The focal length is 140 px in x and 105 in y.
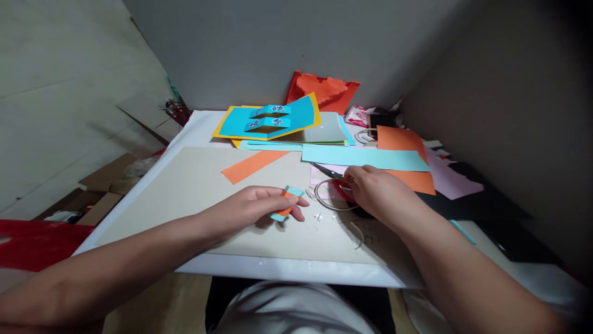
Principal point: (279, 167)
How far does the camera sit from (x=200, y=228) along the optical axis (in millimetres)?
148

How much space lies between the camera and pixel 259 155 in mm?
351

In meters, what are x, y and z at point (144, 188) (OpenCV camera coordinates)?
(-0.266, 0.056, 0.284)

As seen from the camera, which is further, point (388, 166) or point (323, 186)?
point (388, 166)

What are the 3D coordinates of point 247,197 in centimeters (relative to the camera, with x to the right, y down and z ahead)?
(-3.8, 5.0, 17.5)

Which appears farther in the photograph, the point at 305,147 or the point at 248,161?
the point at 305,147

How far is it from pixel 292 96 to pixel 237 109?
0.631 ft

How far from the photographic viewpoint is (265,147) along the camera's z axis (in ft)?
1.214

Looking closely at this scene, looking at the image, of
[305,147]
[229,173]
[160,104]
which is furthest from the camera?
[160,104]

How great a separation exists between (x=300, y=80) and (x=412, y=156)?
16.23 inches

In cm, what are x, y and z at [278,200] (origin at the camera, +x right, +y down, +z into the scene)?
(-0.1, 4.9, 16.1)

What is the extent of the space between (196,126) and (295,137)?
33.9cm

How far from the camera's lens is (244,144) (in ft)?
1.245

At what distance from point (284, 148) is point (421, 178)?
1.014 ft

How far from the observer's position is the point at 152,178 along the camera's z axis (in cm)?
30.1

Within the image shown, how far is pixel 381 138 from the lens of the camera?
39.8 centimetres

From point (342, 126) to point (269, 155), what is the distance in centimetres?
28.0

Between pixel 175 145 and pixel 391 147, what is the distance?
578mm

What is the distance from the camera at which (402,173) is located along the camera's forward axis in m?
0.312

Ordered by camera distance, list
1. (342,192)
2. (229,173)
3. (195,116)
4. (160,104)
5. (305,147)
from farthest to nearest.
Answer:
(160,104), (195,116), (305,147), (229,173), (342,192)

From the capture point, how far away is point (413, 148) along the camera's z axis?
36.3cm

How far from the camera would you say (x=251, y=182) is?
296 mm

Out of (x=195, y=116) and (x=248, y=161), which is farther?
(x=195, y=116)
